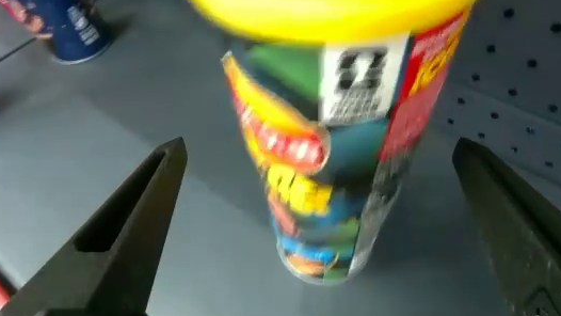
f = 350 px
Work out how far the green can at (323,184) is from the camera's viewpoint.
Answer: About 11.3 cm.
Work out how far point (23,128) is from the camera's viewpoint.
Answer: About 33.7 cm.
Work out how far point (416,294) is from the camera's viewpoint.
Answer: About 22.8 cm.
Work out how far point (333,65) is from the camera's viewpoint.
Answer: About 7.1 cm.
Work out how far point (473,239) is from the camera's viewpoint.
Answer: About 24.3 cm.
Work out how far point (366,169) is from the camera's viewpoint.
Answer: About 10.7 cm.
